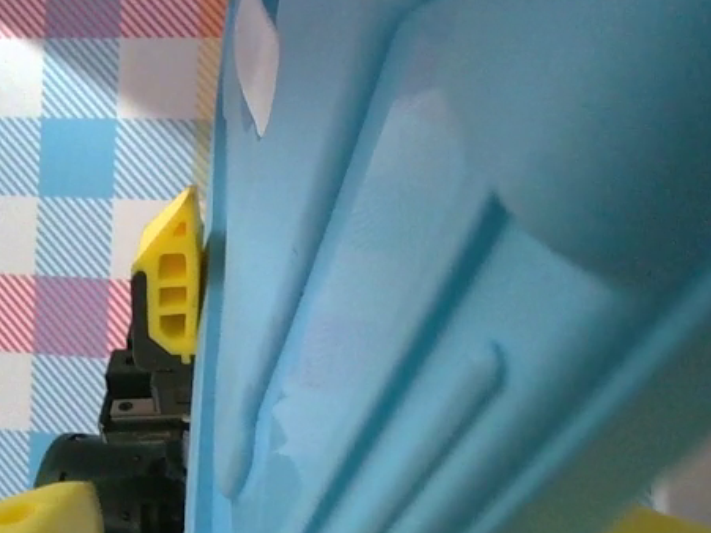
Prompt: What's the z-distance of the spot at x=134, y=78 from the camera?
Response: 65 centimetres

Prompt: Estimate the camera's range to the spot at x=78, y=467.
Response: 30 centimetres

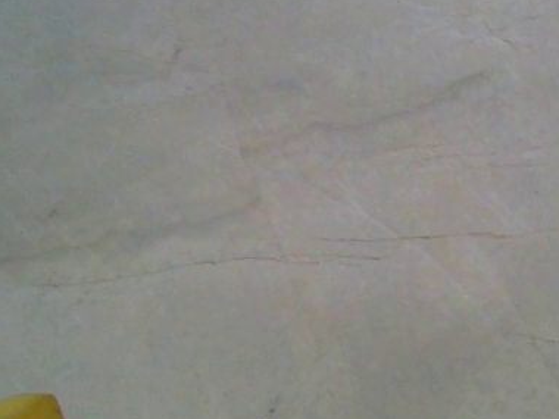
Prompt: What's the z-distance of the spot at x=368, y=341 from the camera?
Response: 16 centimetres

Prompt: Estimate the camera's range to the spot at x=224, y=233.
Response: 19 centimetres

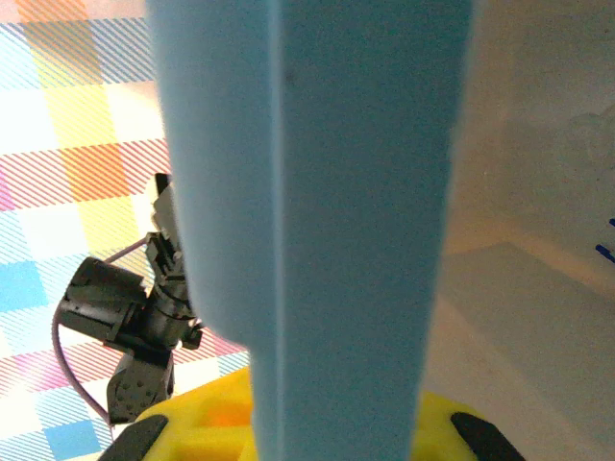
Prompt: What's the z-distance of the spot at x=23, y=400 from the camera?
Response: 71 centimetres

Prompt: Estimate the camera's range to the spot at x=58, y=157.
Response: 59 centimetres

